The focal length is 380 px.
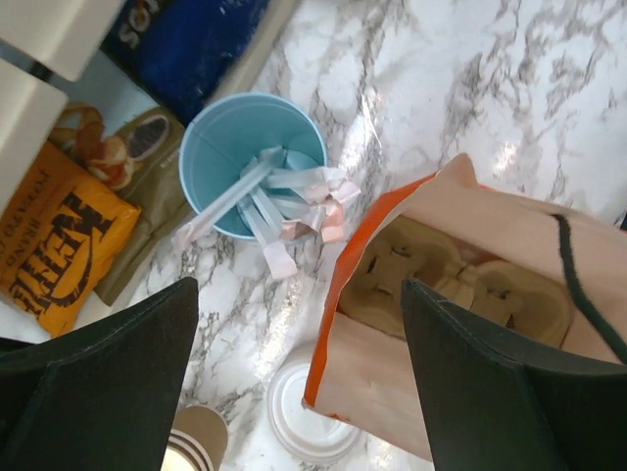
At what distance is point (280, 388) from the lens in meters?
0.37

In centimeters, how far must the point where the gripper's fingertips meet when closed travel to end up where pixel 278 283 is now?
27.5

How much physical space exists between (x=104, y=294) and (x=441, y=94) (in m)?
0.42

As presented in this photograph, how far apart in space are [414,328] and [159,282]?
36.4 centimetres

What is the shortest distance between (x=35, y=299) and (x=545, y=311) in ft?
1.59

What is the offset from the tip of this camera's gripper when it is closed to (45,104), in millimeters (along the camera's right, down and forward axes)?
(-143, -93, 60)

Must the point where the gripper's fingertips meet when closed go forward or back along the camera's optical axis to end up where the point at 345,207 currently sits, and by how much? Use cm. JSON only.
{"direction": "forward", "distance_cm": 7.6}

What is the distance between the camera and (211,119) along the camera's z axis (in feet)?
0.92

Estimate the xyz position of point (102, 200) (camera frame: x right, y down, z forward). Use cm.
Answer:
(-20.1, -3.7, 35.9)

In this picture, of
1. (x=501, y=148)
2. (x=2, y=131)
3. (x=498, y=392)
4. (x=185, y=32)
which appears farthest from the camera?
(x=501, y=148)

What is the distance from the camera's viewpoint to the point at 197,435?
34.1 cm

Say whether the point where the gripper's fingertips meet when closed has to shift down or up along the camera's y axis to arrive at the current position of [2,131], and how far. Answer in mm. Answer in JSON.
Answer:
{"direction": "up", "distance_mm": 75}

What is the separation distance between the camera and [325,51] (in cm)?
42.7

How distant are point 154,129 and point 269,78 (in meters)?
0.14

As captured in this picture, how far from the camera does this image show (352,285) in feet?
1.27

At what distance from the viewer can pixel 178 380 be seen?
0.13 m

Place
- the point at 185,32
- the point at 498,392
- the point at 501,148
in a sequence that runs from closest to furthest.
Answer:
the point at 498,392 → the point at 185,32 → the point at 501,148

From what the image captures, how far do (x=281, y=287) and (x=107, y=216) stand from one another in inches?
7.30

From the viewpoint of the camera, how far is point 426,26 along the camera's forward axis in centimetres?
42.0

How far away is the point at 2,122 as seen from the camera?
0.20 meters

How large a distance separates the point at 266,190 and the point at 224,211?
5.6 centimetres

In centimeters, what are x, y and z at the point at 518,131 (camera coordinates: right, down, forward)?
(21.8, -11.6, 41.0)

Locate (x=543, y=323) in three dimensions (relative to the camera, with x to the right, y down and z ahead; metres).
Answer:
(0.214, 0.078, 0.359)

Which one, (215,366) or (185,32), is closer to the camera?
(185,32)

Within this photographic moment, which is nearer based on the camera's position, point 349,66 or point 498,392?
point 498,392

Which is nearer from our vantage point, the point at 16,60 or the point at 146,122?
the point at 16,60

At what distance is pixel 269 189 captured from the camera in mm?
325
